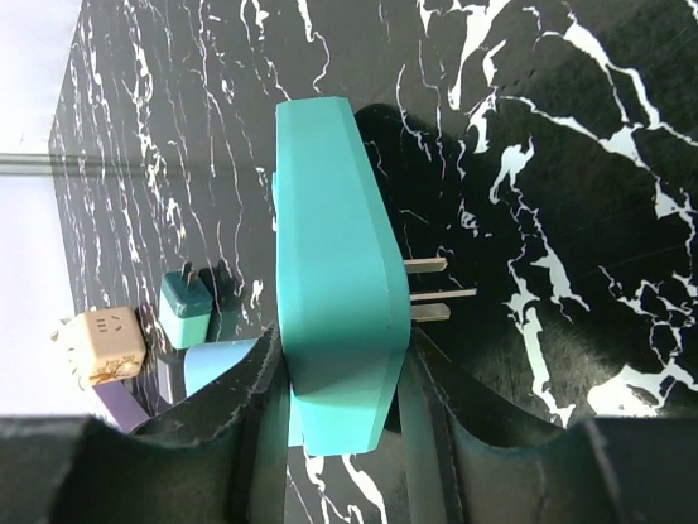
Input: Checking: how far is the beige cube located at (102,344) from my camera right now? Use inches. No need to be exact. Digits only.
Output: 19
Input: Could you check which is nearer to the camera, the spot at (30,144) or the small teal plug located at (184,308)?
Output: small teal plug located at (184,308)
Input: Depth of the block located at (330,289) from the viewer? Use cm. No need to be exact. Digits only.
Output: 11
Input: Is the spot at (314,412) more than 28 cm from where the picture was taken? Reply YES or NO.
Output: NO.
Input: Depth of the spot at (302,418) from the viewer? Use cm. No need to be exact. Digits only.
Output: 16
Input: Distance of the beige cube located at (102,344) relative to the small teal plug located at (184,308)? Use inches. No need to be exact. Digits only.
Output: 8
